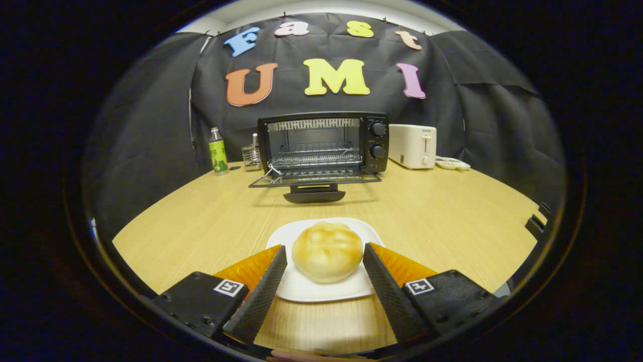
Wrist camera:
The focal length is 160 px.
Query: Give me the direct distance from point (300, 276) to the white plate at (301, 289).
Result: 1.6 centimeters
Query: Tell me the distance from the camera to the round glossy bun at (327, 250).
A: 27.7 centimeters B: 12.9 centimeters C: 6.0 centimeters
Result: B
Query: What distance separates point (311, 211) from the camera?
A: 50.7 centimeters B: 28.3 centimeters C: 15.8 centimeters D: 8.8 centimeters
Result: B
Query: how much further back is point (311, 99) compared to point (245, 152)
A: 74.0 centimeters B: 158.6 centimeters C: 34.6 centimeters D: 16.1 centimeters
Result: D
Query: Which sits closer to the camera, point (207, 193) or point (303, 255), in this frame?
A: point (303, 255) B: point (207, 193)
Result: A
